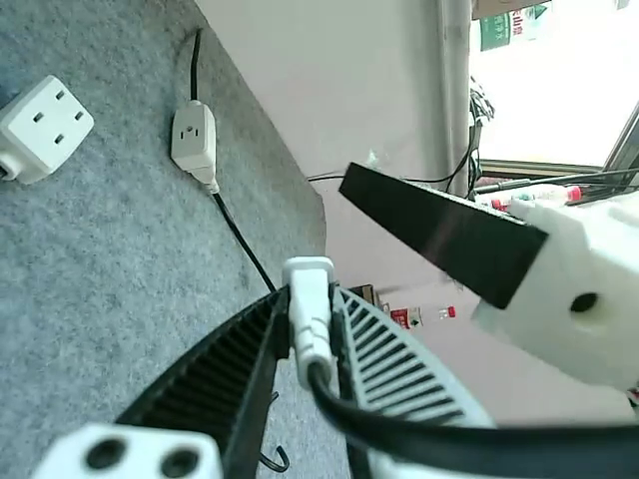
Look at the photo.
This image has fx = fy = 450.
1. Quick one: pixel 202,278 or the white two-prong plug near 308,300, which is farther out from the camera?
Pixel 202,278, by depth.
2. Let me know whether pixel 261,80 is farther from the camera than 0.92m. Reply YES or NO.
NO.
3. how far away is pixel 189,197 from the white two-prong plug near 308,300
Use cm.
25.1cm or so.
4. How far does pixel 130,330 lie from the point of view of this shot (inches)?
It's roughly 9.9in from the lens.
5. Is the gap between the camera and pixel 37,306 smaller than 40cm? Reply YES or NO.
YES.
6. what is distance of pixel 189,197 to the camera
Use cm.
The camera is 34.8cm from pixel 189,197.
